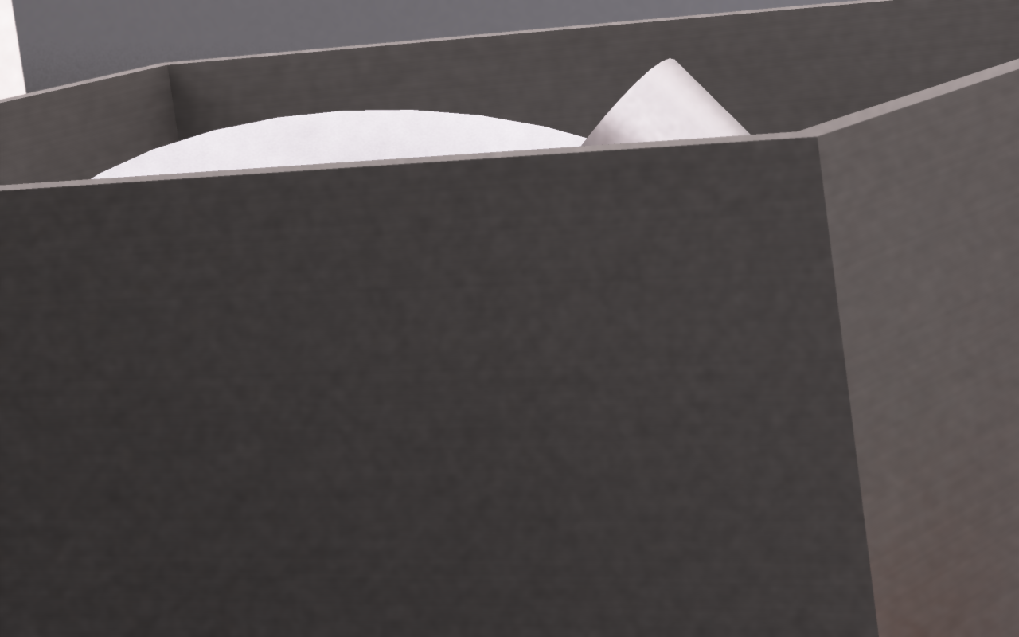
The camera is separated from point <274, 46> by 69.6 in.
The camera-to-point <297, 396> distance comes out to 30.1 in.
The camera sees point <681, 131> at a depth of 32.7 in.
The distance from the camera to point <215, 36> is 70.4 in.
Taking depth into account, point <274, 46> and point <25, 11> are 6.5 in apart.
